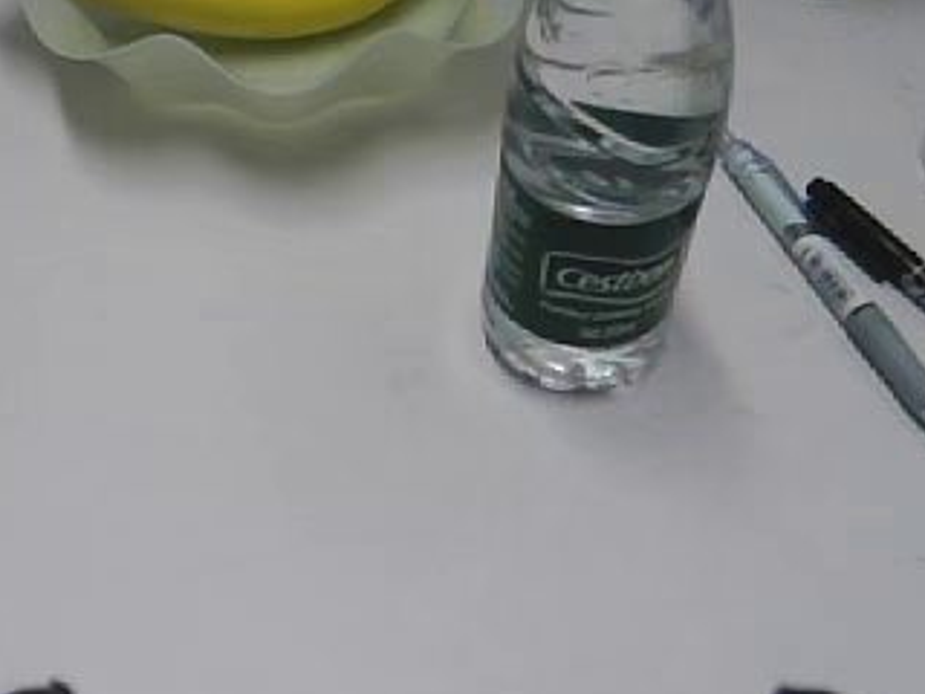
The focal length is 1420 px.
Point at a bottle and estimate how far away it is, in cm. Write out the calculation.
Location: (620, 99)
Edge pixels: (512, 78), (725, 121)
Span in the image = sqrt((725 - 512)^2 + (121 - 78)^2) = 217 px
Real span ≈ 5.5 cm
Depth = focal length * real span / span in the image = 1420 * 5.5 / 217 = 36.0 cm
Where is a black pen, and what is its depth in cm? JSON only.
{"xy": [883, 255], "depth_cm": 47.0}
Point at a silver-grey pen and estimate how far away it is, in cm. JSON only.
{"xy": [753, 172], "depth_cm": 49.6}
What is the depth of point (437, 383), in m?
0.441
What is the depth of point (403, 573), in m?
0.399
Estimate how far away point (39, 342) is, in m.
0.447
